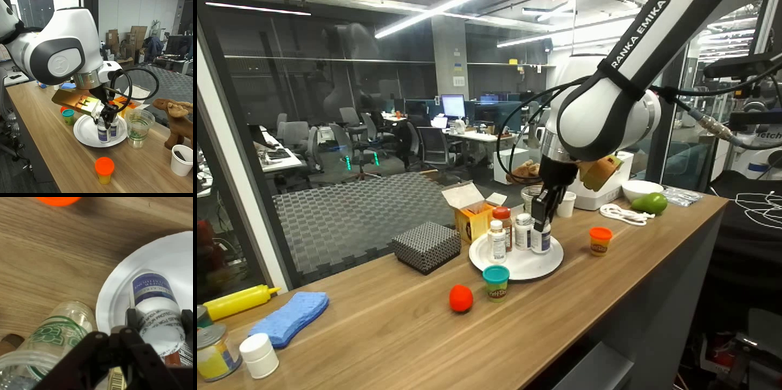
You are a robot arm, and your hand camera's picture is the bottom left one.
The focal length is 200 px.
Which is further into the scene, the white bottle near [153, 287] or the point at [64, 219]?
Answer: point at [64, 219]
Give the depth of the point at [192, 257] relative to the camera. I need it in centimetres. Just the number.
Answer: 20.2
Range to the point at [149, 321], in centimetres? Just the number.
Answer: 15.2
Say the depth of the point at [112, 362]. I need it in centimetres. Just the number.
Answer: 11.8
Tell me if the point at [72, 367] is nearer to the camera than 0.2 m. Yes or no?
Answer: yes
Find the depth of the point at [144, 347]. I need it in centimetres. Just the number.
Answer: 9.8
